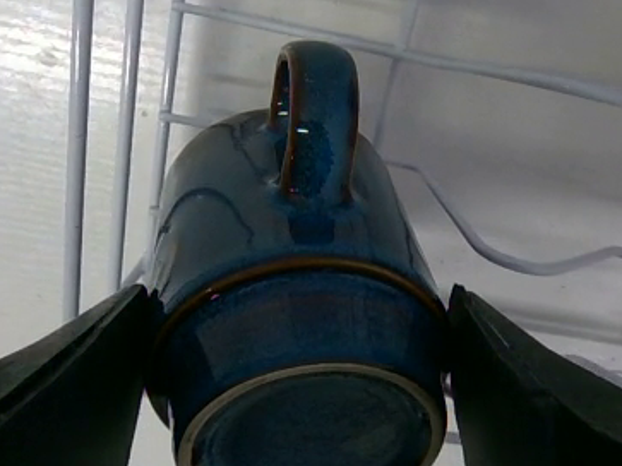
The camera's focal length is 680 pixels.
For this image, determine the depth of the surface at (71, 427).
It's roughly 103 millimetres from the lens.

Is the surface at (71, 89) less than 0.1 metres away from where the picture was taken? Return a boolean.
False

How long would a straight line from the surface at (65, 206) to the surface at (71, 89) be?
It's about 40 millimetres.

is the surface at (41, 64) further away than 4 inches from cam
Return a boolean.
True

